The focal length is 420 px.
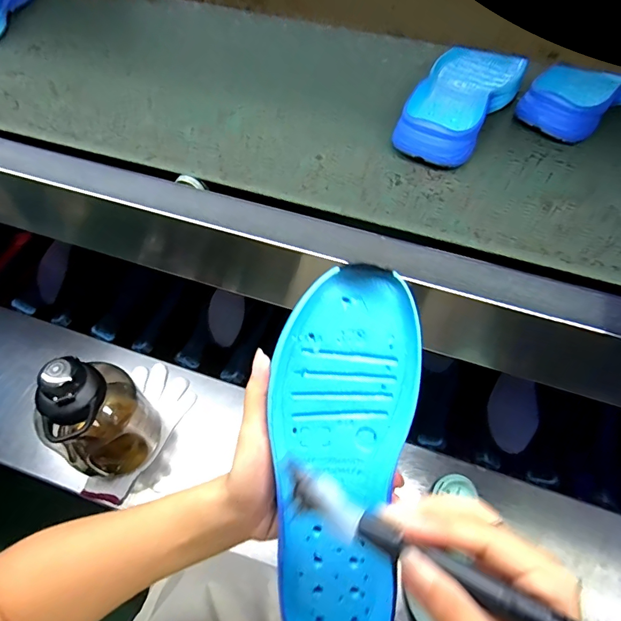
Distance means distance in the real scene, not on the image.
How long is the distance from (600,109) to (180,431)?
70.4cm

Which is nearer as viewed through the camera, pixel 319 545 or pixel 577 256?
pixel 319 545

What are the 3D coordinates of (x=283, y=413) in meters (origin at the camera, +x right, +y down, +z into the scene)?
(-0.018, 0.067, 0.273)

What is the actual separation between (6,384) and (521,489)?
0.858 meters

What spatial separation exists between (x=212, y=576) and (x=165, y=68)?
23.51 inches

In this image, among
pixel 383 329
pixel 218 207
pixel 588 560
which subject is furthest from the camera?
pixel 588 560

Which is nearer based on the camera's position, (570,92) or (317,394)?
(317,394)

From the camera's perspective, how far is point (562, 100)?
1.407ft

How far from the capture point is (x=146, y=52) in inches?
21.38

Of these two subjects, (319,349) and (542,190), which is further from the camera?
(542,190)

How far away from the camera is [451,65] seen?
0.497m

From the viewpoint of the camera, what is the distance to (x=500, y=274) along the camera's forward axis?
1.117ft

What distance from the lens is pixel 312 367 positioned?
27.2 centimetres

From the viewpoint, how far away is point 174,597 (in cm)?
41.4

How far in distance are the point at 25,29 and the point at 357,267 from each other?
612 mm

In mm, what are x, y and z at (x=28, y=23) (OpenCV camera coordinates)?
(-378, -384, 558)

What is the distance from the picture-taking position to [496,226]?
14.81 inches

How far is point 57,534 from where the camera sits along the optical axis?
0.299 metres

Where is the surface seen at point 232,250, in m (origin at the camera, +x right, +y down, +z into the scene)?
(-0.128, -0.099, 0.683)

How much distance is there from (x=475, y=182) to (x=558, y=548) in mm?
548

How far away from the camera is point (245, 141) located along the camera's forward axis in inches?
17.21

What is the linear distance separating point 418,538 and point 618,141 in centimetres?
47.3

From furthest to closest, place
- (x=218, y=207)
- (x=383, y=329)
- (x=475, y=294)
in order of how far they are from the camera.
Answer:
(x=218, y=207)
(x=475, y=294)
(x=383, y=329)
